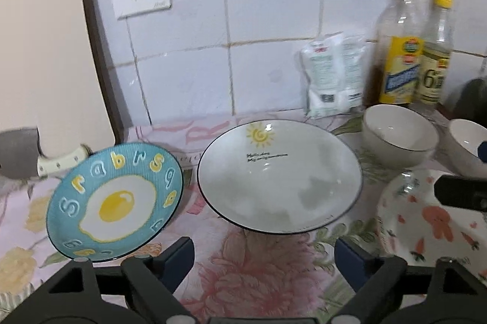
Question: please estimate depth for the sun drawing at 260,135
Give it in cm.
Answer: 41.2

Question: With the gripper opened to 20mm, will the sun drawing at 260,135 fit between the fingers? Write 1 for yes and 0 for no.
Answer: 0

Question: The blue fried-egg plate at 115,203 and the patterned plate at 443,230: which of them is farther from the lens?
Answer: blue fried-egg plate

